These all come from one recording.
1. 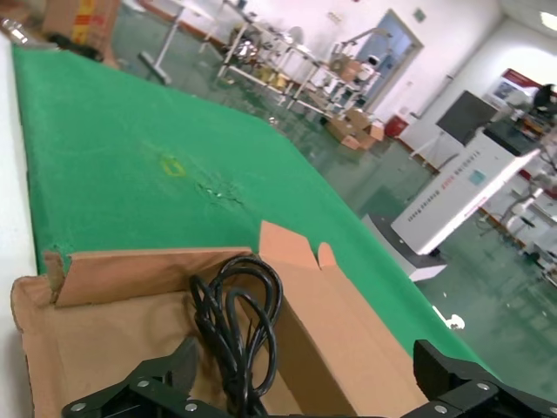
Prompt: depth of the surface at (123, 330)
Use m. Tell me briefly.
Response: About 0.27 m.

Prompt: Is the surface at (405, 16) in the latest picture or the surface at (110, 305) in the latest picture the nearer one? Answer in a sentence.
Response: The nearer one is the surface at (110, 305) in the latest picture.

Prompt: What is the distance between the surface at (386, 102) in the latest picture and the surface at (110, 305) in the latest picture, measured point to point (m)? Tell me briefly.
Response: Around 6.82 m, point to point.

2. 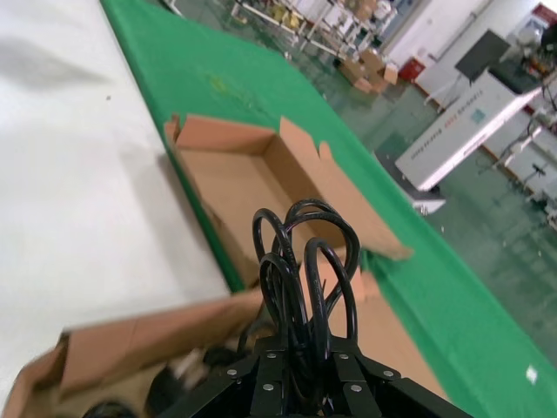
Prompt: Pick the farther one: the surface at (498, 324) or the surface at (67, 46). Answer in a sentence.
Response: The surface at (498, 324) is the farther one.

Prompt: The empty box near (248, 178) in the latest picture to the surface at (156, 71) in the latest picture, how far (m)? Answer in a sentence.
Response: It comes to 0.27 m.

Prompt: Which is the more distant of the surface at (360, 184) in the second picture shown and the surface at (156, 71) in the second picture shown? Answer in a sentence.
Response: I'd go with the surface at (360, 184) in the second picture shown.

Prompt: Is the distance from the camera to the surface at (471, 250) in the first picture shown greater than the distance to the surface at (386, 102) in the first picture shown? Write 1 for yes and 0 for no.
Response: 0

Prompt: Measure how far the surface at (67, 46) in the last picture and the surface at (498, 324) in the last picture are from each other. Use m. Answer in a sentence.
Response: My estimate is 0.90 m.

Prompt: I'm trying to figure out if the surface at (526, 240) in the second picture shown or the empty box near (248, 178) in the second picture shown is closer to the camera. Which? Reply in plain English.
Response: Closer: the empty box near (248, 178) in the second picture shown

